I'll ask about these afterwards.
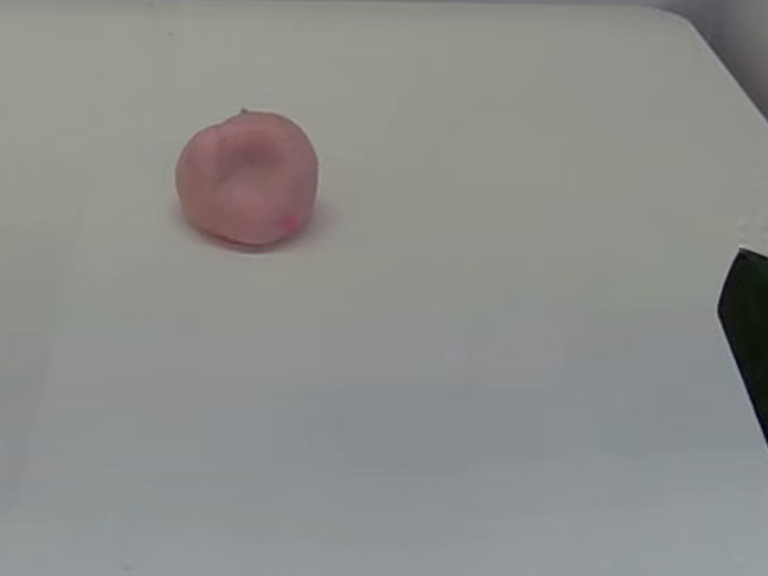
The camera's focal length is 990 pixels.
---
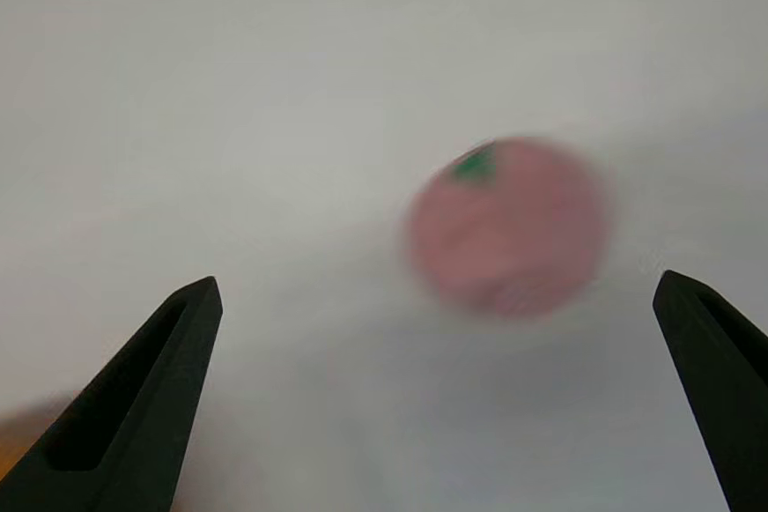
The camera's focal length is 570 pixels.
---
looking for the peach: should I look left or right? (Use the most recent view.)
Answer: right
